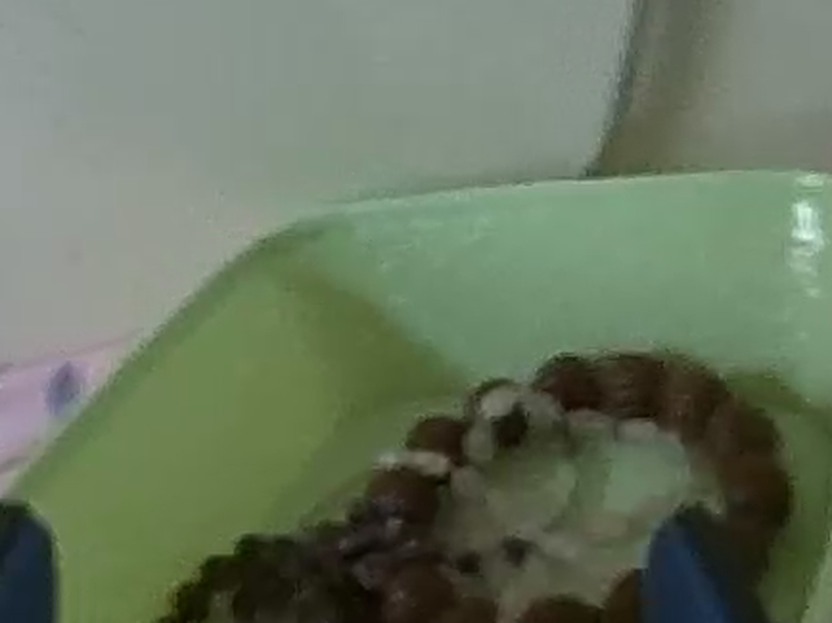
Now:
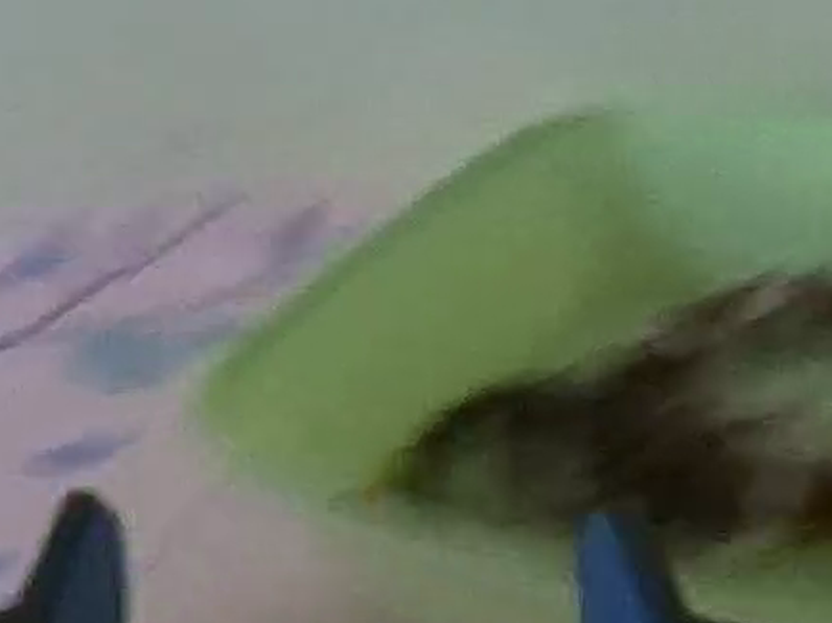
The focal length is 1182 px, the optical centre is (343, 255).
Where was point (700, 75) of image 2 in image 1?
[413, 161]
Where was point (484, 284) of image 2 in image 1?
[218, 434]
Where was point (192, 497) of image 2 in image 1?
out of view
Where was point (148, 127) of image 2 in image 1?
out of view
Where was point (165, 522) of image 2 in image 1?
out of view
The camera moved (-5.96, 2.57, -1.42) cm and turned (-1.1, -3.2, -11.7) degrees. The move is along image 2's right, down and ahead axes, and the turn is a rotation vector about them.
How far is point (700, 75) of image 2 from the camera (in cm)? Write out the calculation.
Same point in image 1: (413, 161)
Lens distortion: too large to triangulate
Estimated depth ≈ 31.6 cm
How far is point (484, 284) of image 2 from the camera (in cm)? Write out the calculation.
Same point in image 1: (218, 434)
Lens distortion: small
Without the rotation = (218, 434) rotated by (1.1, 3.2, 11.7) degrees = (253, 388)
Disparity in x = 253 − 484 = -231 px
Pixels from centre = 253 − 343 = -90 px
Depth = (focal length × move right − pixels from centre × move ahead) / disparity = (1182 × (-5.96) − (-90) × (-1.42)) / (-231) = (-7044.72 − 127.8) / (-231) = -7172.52 / (-231) = 31.0 cm
